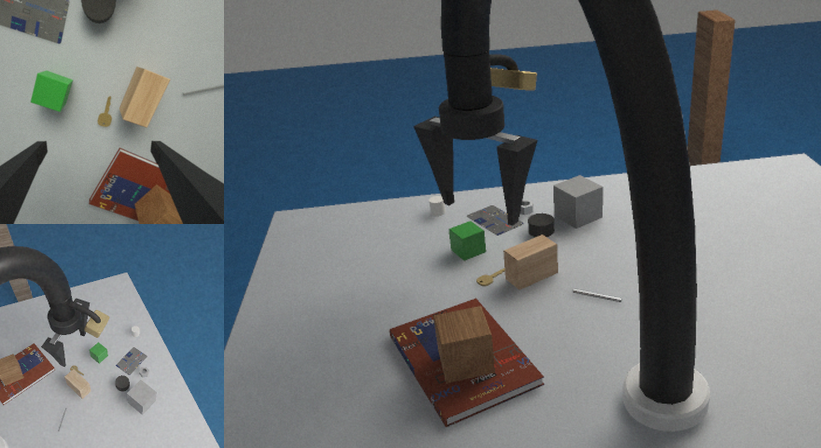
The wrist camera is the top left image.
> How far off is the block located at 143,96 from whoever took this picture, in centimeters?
20.3 centimeters
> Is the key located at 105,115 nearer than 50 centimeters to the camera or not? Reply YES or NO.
YES
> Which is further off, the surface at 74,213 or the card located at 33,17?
the surface at 74,213
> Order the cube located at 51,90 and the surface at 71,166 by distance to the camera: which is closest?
the cube located at 51,90
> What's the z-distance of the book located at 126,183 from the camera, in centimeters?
28.9 centimeters
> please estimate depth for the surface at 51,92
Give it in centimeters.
20.5 centimeters
